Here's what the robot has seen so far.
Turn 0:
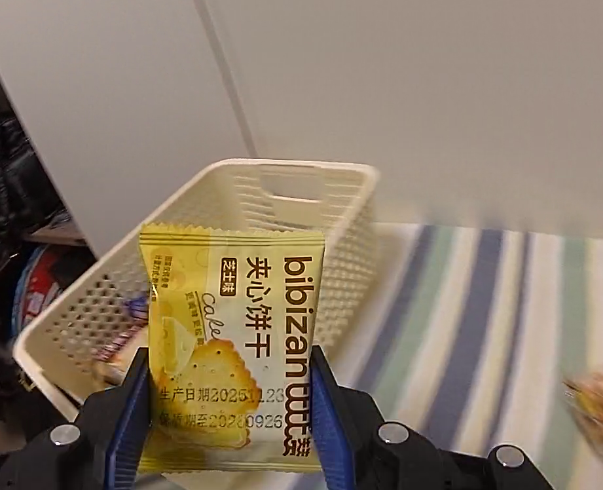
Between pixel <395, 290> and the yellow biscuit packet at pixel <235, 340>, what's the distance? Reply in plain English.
A string stretched from pixel <395, 290> to the yellow biscuit packet at pixel <235, 340> would measure 11 inches.
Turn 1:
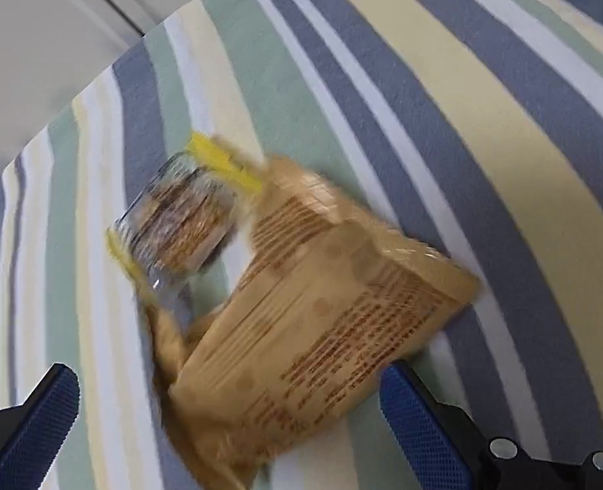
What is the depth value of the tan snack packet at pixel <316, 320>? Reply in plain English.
From the viewpoint of this photo, the tan snack packet at pixel <316, 320> is 4 inches away.
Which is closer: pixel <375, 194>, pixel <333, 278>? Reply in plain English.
Between pixel <375, 194> and pixel <333, 278>, the lens is nearest to pixel <333, 278>.
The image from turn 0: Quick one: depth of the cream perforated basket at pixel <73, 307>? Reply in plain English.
The camera is separated from the cream perforated basket at pixel <73, 307> by 12 inches.
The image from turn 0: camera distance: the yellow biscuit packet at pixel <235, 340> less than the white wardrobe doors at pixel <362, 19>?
yep
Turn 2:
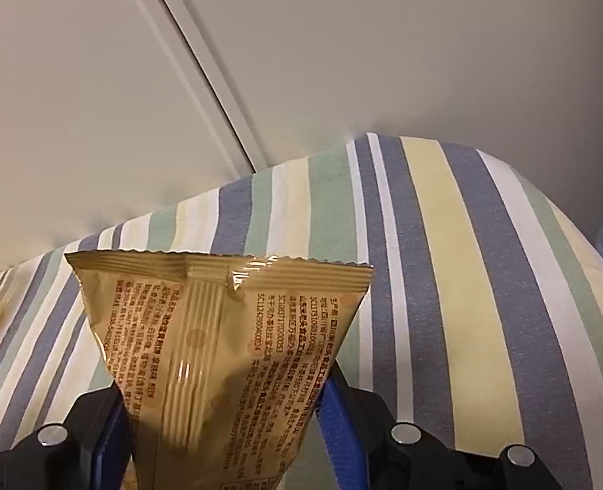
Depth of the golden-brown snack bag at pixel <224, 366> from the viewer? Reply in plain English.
Measured from the camera, the golden-brown snack bag at pixel <224, 366> is 4 inches away.
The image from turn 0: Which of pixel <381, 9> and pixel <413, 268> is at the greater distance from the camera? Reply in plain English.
Of the two, pixel <381, 9> and pixel <413, 268>, the farther is pixel <413, 268>.
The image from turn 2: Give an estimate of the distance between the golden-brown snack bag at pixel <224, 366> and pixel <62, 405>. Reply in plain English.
A straight line from the golden-brown snack bag at pixel <224, 366> to pixel <62, 405> would be 9 inches long.
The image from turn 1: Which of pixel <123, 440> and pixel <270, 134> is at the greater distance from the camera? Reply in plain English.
Between pixel <123, 440> and pixel <270, 134>, the object deeper in the scene is pixel <270, 134>.
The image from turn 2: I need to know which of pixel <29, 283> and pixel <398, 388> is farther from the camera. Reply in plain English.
Between pixel <398, 388> and pixel <29, 283>, the one that lies farther from the camera is pixel <29, 283>.
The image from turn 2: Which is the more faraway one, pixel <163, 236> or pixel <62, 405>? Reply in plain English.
As for pixel <163, 236> and pixel <62, 405>, the farther away is pixel <163, 236>.
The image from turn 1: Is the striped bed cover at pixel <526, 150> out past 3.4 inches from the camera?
yep
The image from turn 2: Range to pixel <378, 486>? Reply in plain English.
The camera's distance to pixel <378, 486> comes out to 3 inches.
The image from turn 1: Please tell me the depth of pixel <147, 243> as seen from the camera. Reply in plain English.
Pixel <147, 243> lies at roughly 6 inches from the camera.
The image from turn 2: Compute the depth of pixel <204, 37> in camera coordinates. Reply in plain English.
The depth at pixel <204, 37> is 10 inches.
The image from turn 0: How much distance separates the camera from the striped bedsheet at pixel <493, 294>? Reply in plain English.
Seen from the camera, the striped bedsheet at pixel <493, 294> lies at a depth of 13 inches.
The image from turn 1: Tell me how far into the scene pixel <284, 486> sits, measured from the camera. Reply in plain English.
Pixel <284, 486> has a depth from the camera of 5 inches.
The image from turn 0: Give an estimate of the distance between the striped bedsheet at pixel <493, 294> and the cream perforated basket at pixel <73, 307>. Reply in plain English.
The Euclidean distance from the striped bedsheet at pixel <493, 294> to the cream perforated basket at pixel <73, 307> measures 14 inches.
